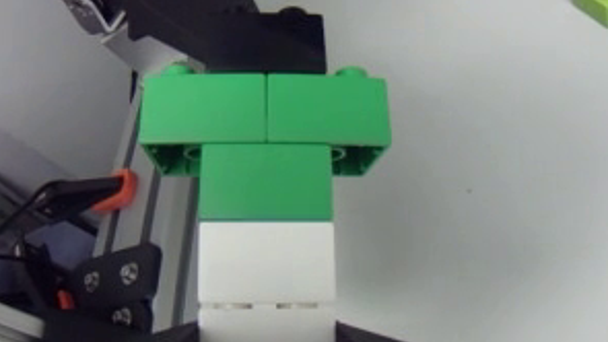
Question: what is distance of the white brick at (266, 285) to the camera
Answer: It's 10.7 centimetres away.

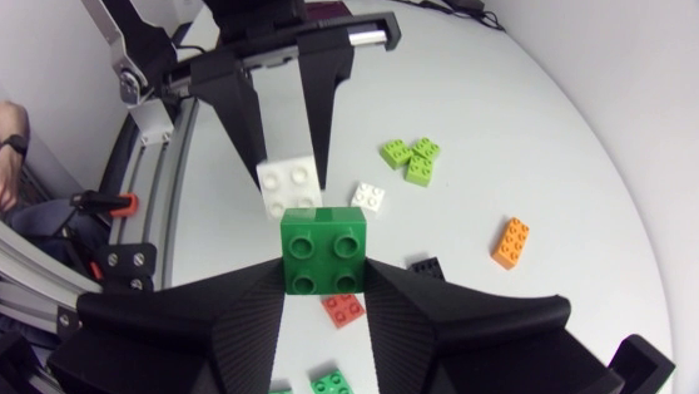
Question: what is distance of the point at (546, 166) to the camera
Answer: It's 41.7 centimetres away.

